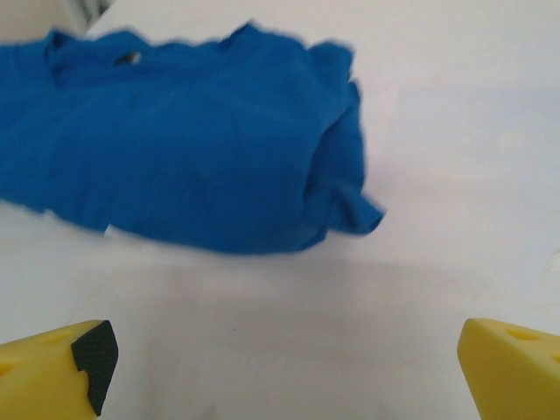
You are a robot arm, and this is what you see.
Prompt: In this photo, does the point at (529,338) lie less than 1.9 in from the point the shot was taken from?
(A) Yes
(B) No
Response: B

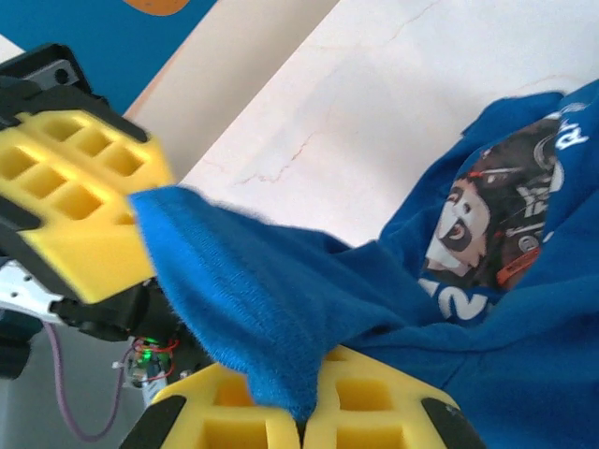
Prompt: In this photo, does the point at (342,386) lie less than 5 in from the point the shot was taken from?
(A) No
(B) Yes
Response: B

